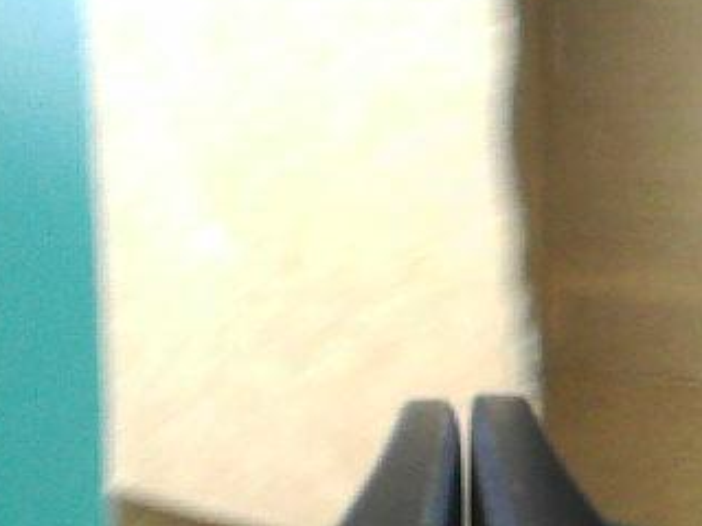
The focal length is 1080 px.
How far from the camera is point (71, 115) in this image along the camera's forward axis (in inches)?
18.31

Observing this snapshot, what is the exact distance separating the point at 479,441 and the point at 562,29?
26.9cm

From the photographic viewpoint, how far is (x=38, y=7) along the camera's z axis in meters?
0.471

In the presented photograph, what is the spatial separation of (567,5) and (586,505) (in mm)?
283

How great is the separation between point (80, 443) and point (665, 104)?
0.917 feet

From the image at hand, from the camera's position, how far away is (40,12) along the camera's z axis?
18.53 inches

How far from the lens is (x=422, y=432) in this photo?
107 millimetres

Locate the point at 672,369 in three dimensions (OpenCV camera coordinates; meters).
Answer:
(0.102, 0.034, 0.341)

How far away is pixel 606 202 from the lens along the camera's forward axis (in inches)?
13.63

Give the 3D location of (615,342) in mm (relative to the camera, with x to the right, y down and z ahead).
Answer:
(86, 26, 348)

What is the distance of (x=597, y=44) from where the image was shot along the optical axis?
34.5cm

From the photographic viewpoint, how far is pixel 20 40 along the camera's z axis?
0.477 metres

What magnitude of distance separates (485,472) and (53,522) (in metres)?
0.413

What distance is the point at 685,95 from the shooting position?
0.333 m

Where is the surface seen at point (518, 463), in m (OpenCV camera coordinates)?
(0.015, 0.018, 0.099)

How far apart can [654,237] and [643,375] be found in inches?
1.76

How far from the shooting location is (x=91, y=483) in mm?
468

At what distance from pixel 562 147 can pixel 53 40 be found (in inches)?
9.17
